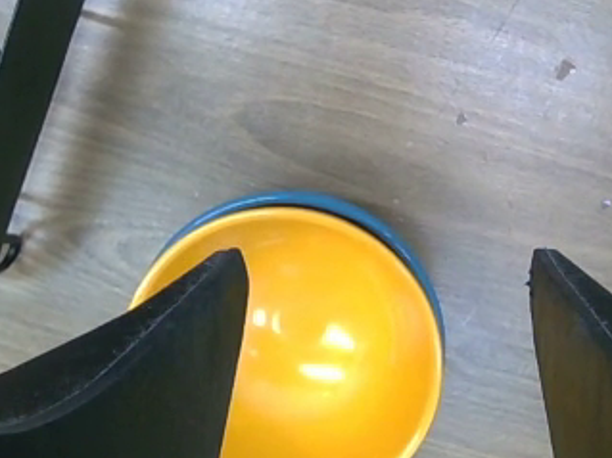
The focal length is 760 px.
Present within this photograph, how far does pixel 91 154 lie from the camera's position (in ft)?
1.080

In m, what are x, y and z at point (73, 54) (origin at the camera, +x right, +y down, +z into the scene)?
(-0.095, -0.073, 0.322)

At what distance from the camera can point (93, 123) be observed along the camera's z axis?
1.071 ft

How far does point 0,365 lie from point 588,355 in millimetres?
309

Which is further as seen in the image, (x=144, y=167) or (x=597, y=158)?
(x=144, y=167)

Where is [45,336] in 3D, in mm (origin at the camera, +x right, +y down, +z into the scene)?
(-111, 45, 347)

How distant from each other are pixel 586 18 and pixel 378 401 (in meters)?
0.174

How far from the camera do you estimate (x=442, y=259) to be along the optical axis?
31.9 cm

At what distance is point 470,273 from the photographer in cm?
31.8

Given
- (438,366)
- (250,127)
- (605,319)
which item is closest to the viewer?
(605,319)

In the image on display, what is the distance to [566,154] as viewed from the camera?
303 millimetres

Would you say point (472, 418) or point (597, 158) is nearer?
point (597, 158)

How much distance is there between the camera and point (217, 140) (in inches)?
12.65

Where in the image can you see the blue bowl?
[306,200]

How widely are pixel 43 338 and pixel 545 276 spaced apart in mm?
271

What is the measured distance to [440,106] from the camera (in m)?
0.306

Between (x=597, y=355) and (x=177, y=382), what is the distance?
0.188 ft

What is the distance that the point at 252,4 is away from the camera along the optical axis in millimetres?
308
